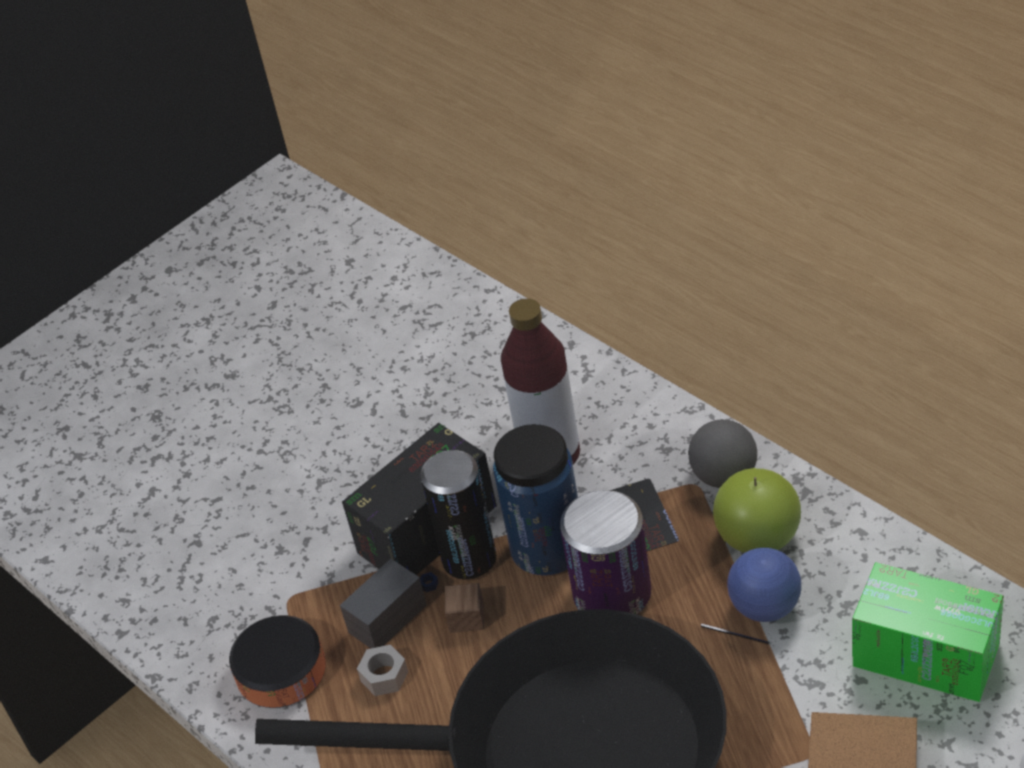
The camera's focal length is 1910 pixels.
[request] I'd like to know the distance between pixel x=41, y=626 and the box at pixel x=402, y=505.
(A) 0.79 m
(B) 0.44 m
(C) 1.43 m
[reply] (A) 0.79 m
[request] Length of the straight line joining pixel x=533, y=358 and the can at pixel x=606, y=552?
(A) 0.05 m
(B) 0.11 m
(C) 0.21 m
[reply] (C) 0.21 m
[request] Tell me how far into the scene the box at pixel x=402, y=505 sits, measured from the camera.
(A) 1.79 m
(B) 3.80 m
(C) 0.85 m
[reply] (A) 1.79 m
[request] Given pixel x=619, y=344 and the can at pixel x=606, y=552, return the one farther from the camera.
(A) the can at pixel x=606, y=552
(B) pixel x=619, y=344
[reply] (B) pixel x=619, y=344
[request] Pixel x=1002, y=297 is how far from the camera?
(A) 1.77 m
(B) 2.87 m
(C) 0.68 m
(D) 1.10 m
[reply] (B) 2.87 m
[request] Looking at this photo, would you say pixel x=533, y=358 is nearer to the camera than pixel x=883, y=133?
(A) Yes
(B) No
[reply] (A) Yes
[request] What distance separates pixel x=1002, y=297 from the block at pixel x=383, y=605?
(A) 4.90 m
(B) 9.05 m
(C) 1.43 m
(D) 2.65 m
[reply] (C) 1.43 m
